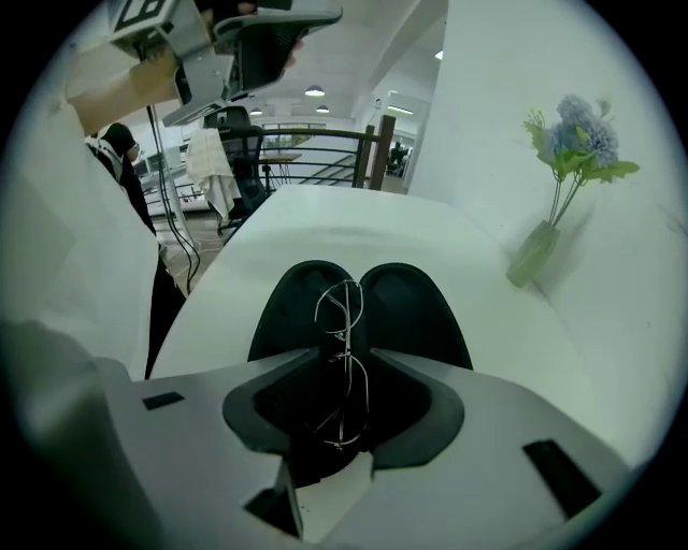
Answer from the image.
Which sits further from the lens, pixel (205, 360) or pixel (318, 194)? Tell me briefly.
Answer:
Pixel (318, 194), by depth.
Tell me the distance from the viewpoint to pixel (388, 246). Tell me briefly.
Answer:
It's 25 cm away.
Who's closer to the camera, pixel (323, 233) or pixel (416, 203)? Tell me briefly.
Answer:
Pixel (323, 233), it seems.
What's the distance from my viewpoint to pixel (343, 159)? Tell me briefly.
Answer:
It's 175 cm away.
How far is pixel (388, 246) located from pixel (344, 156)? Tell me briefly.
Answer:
It comes to 198 cm.
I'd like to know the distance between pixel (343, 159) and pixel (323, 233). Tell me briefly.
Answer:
Straight line: 196 cm.
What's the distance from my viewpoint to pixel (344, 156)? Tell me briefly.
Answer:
Roughly 172 cm from the viewpoint.
